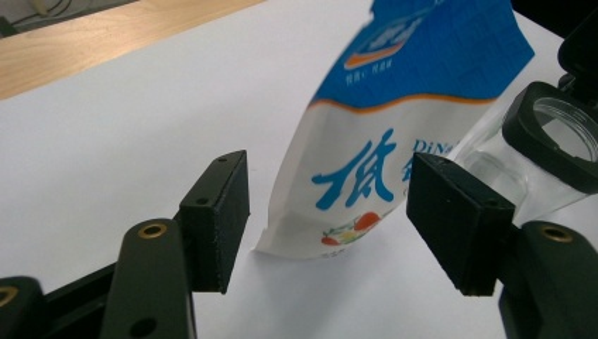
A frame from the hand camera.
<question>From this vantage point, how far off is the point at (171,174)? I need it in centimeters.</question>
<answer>About 21.6 centimeters</answer>
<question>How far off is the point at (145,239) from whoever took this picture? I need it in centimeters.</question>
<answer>About 6.8 centimeters</answer>
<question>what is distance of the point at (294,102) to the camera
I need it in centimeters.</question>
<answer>About 27.9 centimeters</answer>
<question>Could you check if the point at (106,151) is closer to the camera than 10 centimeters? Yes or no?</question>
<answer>No</answer>
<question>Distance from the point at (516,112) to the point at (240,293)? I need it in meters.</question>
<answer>About 0.215 meters</answer>
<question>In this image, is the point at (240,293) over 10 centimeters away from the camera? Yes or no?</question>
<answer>Yes</answer>
